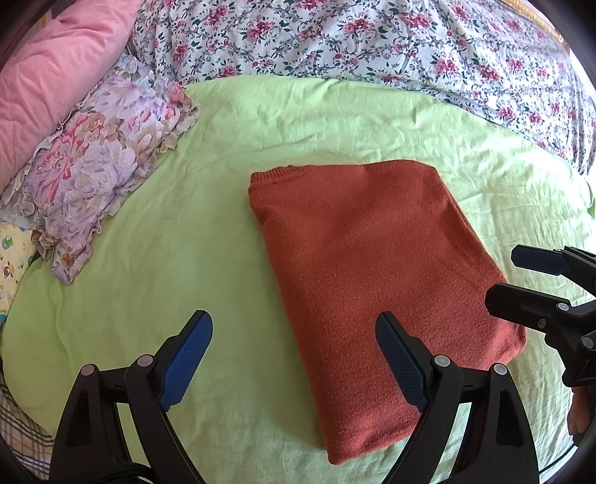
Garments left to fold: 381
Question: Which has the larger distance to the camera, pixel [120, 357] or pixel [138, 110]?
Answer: Pixel [138, 110].

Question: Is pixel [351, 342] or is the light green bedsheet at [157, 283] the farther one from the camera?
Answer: The light green bedsheet at [157, 283].

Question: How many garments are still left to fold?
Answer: There are 381 garments left to fold.

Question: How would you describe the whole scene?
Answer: The view looks down on a bed covered with a light green sheet, where a rust-red cloth item lies folded. Pink and floral pillows sit at the upper left, and white fabric with pink flowers runs along the top. Black gripper fingers, some with dark blue pads, come in from the bottom and the right side.

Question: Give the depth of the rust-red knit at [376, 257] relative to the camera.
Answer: About 198 millimeters.

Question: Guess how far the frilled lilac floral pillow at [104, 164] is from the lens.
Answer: About 276 millimeters.

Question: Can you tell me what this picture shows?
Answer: A folded rust-red piece of fabric lies on a light green sheet, with floral bedding around it and black gripper fingers reaching in.

